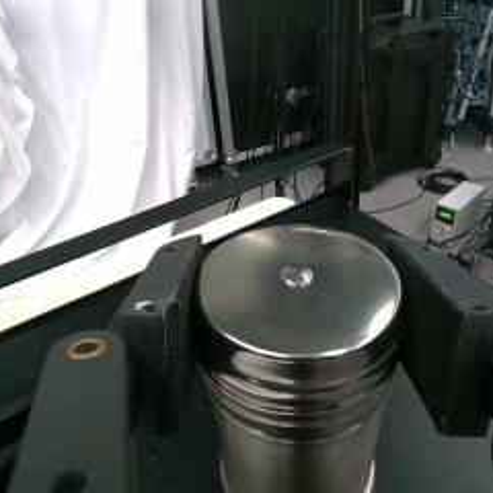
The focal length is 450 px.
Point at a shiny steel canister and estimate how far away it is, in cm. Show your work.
Position in the image: (298, 284)
Endpoints: (202, 359), (395, 359)
Span in pixels = 395 − 202 = 193 px
True span ≈ 3.3 cm
Distance from the camera = focal length × true span ÷ span in pixels = 450 × 3.3 ÷ 193 = 7.7 cm
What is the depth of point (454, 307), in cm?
7.1
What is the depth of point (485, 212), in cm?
155.9
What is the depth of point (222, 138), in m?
1.863
